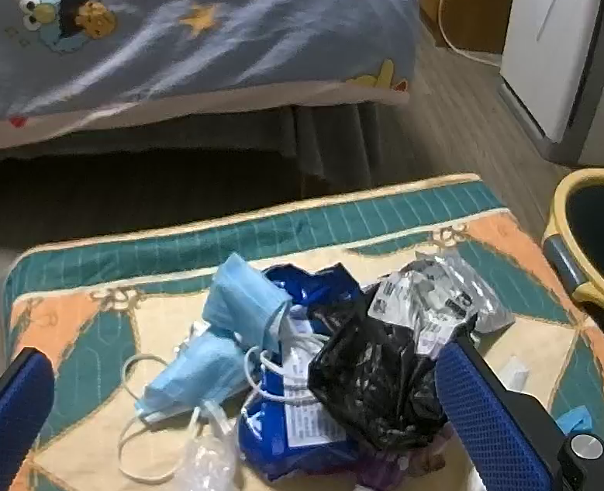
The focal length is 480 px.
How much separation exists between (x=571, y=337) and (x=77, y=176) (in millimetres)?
892

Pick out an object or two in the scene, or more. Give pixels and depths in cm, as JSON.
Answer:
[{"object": "cartoon duvet", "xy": [61, 13], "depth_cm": 55.0}, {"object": "white air purifier", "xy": [584, 30], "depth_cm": 79.7}, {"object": "patterned cloth", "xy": [91, 488], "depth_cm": 27.7}, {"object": "black plastic bag", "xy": [374, 378], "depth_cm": 28.1}, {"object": "blue package", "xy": [292, 425], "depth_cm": 27.6}]

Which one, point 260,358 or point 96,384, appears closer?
point 260,358

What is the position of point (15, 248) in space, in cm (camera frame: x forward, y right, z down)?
(73.8, -50.3, 1.2)

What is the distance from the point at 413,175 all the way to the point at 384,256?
531 millimetres

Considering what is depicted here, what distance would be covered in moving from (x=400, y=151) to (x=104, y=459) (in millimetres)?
866

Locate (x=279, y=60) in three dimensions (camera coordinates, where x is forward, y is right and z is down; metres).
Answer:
(0.549, -0.024, -0.223)

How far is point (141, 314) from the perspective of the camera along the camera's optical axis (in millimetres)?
393

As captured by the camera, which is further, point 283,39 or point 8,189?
point 8,189

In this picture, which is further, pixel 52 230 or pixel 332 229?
pixel 52 230

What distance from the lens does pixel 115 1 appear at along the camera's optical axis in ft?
1.794

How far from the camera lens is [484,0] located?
1.319 m

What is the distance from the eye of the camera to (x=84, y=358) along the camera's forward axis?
0.354 m

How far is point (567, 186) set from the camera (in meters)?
0.496

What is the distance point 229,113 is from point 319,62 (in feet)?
0.552

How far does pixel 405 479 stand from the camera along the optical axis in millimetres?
302

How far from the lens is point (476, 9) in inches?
53.17

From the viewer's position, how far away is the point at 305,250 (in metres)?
0.458
